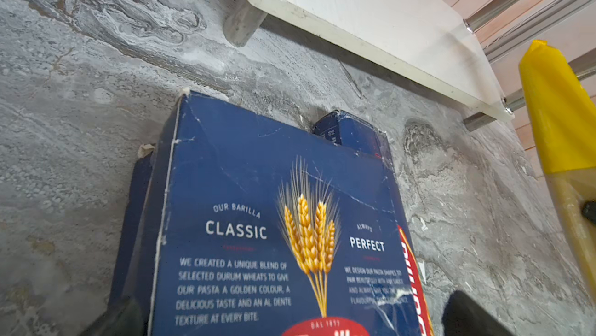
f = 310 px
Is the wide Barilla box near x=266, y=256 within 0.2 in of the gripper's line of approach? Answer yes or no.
No.
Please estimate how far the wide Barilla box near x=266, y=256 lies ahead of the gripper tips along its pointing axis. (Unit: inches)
Around 1.3 in.
